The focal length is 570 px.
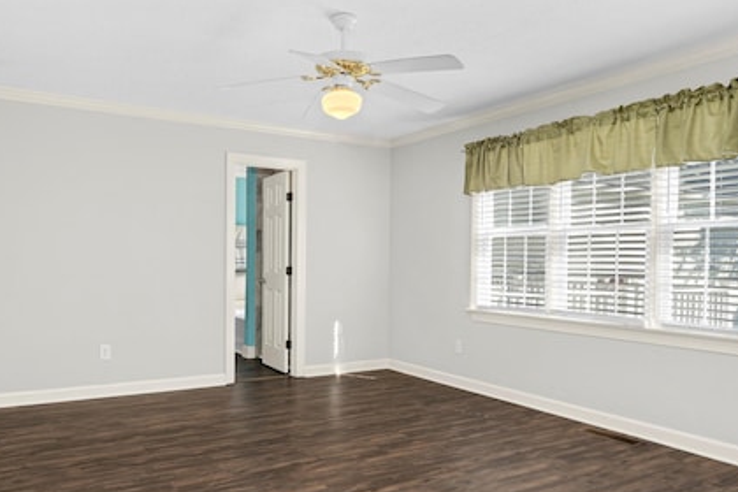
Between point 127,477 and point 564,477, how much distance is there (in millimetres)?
2494

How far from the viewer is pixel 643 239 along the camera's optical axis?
14.0 ft

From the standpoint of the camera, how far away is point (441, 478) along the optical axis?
3238 mm

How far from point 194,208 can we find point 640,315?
3.82 m

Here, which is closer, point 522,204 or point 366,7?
point 366,7

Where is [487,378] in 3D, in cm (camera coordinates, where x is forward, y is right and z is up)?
(534, 107, -123)

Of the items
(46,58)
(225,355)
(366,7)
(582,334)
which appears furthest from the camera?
(225,355)

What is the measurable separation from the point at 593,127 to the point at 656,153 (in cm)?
55

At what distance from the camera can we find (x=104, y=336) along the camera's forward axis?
4817 mm

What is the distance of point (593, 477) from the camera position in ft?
11.1

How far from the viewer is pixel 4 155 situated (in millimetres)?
4431

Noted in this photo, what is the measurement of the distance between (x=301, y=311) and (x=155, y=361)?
1583 mm

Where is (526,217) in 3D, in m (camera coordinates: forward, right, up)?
(5.14, 1.35, 0.24)

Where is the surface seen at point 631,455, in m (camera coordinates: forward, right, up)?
(3.76, 1.66, -1.34)

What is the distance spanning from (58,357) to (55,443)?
4.12 ft

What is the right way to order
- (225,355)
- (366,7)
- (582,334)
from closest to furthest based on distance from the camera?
1. (366,7)
2. (582,334)
3. (225,355)

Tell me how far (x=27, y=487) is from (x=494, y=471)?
8.56 ft

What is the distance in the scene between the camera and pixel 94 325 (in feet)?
15.7

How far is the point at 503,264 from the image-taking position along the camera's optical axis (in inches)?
210

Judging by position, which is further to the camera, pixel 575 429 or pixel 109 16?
pixel 575 429

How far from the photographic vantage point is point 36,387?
451 cm

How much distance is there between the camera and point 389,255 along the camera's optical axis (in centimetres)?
658

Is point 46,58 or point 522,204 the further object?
point 522,204
